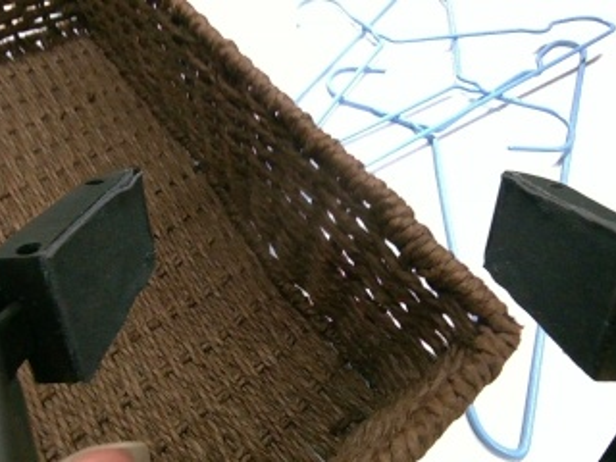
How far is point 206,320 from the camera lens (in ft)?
0.724

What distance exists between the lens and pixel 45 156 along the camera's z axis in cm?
26.8

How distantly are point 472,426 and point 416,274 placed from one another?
0.423 ft

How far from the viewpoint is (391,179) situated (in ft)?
0.974

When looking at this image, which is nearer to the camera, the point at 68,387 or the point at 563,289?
the point at 563,289

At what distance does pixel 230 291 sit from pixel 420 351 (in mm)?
115

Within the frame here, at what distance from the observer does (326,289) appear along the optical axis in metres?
0.199

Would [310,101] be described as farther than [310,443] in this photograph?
Yes

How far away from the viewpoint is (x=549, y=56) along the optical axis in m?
0.406

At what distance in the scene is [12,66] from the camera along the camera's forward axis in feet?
1.009

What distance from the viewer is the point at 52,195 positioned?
252 millimetres

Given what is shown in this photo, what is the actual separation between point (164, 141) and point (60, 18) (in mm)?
151

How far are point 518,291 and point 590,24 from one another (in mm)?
493

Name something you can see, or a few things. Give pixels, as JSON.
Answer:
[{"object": "hangers", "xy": [466, 106]}]

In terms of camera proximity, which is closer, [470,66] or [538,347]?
[538,347]

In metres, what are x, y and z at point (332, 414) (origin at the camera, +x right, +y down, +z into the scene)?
(0.012, 0.090, 0.203)

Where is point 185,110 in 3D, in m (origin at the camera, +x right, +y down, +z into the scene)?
(-0.072, -0.071, 0.243)

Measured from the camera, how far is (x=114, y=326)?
0.270ft
